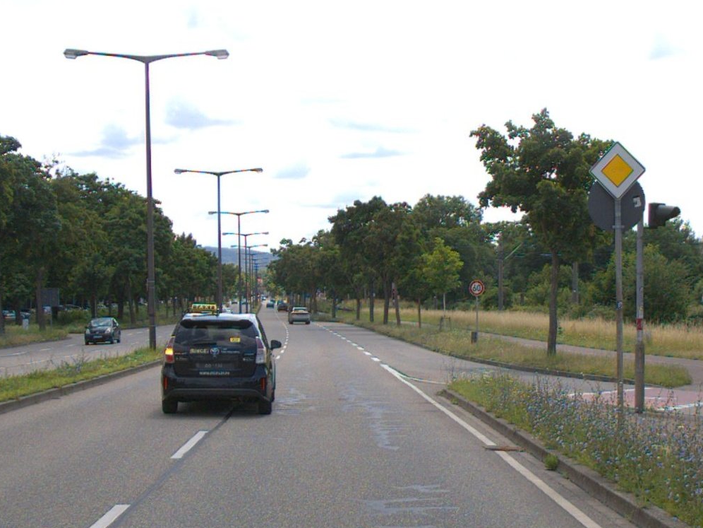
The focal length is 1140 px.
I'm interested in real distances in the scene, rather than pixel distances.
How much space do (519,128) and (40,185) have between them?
1445 inches

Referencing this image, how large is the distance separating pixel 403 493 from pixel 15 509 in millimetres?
3350

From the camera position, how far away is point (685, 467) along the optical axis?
8.13 m

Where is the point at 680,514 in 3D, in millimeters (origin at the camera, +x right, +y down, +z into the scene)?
(2432, 1768, 8345)

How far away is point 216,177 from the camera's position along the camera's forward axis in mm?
73301

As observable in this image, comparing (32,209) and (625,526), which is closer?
(625,526)

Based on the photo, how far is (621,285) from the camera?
7815 centimetres

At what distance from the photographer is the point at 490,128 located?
40108 millimetres

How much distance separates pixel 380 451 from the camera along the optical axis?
13.5 m

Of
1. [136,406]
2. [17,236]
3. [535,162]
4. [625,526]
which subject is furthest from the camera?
[17,236]

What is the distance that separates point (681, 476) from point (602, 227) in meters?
31.6

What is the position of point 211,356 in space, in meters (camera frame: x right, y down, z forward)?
(-2.06, 1.30, 16.75)

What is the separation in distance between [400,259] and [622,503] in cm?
6543

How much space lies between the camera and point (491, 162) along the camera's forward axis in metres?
38.7

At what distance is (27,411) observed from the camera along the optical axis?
18.4 meters

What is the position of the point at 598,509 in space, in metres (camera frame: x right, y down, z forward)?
(2.05, 1.95, 9.40)

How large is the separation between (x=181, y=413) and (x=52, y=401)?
3696 millimetres

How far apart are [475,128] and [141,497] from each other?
102 ft

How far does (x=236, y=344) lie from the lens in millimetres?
16982

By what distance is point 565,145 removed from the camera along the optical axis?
39.0 metres

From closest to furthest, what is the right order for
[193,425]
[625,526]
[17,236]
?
[625,526] → [193,425] → [17,236]

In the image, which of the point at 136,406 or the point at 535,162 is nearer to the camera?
the point at 136,406

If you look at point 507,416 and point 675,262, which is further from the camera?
point 675,262
